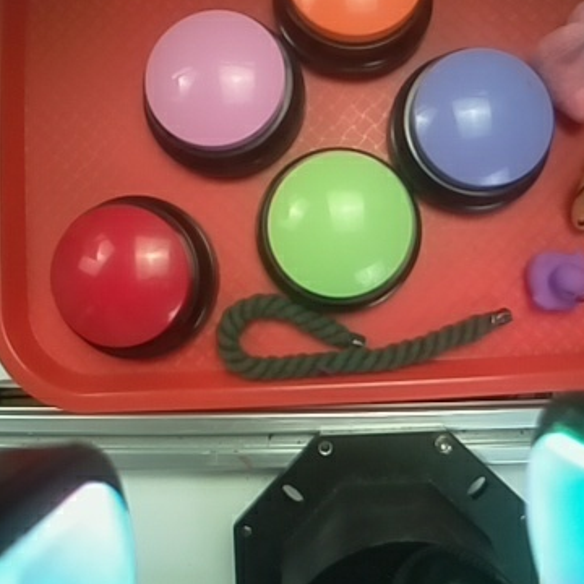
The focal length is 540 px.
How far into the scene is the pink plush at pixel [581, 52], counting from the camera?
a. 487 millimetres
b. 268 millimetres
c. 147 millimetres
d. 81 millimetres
b
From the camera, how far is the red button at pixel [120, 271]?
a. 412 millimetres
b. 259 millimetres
b
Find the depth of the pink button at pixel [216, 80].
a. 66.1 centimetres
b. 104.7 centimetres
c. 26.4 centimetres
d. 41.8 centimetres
c
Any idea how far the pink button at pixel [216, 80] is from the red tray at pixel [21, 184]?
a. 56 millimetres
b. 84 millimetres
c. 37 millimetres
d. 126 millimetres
d
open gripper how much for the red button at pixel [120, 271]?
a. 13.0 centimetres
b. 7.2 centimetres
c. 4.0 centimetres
b
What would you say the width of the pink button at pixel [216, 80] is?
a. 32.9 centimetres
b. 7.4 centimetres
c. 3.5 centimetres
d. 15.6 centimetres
b
